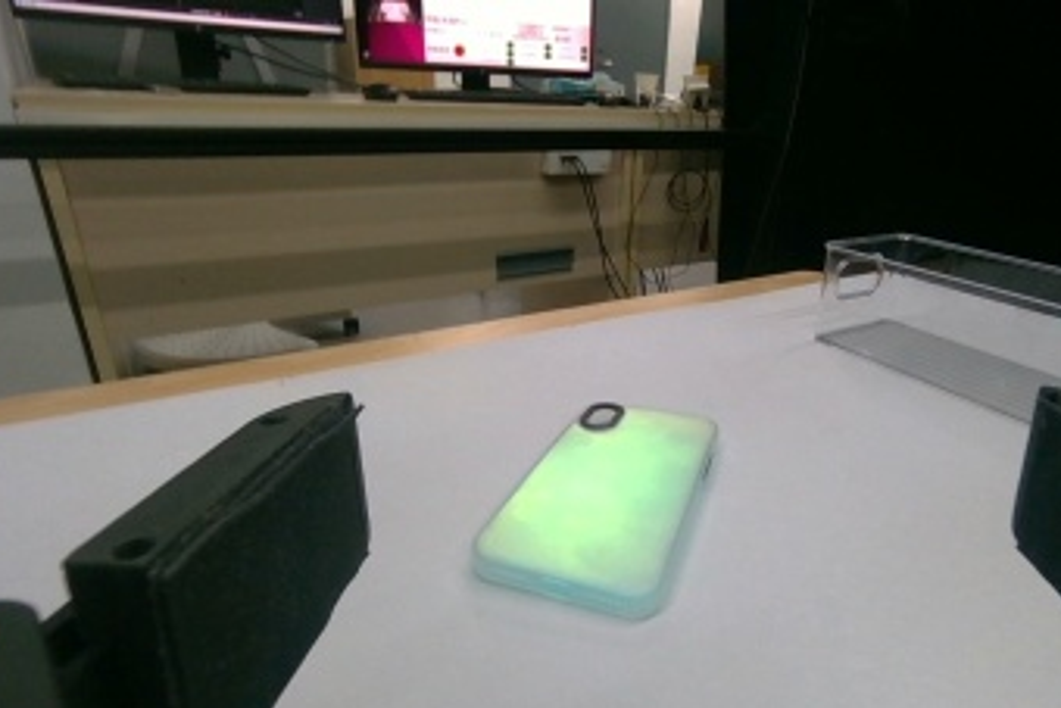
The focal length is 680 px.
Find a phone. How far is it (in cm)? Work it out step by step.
Location: (600, 506)
Endpoints: (521, 480), (690, 526)
Span in the image = sqrt((690 - 521)^2 + (526 - 480)^2) = 175 px
True span: about 7.5 cm
Distance from the camera = focal length * true span / span in the image = 680 * 7.5 / 175 = 29.1 cm
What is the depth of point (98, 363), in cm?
120.5
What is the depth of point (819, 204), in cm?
148.2
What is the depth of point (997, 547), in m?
0.280
